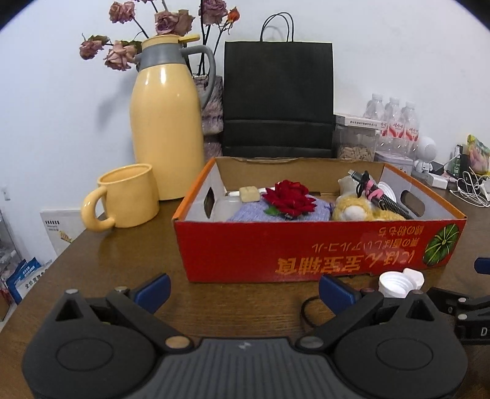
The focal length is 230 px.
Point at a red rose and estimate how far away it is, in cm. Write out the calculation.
Pixel: (290, 198)
Opposite edges: (275, 188), (312, 211)
Size in pixels = √((312 - 275)² + (211 - 188)²) = 44 px
Actual size ≈ 5.0 cm
Depth = focal length · actual size / size in pixels = 230 · 5.0 / 44 = 26.1 cm
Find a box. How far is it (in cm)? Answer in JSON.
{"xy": [218, 251], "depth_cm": 19.5}
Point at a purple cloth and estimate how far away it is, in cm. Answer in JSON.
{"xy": [250, 211], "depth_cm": 24.5}
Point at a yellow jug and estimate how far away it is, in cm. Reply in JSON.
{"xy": [167, 104], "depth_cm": 33.2}
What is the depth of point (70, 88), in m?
0.53
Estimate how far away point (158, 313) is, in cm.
18.6
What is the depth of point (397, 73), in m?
0.47
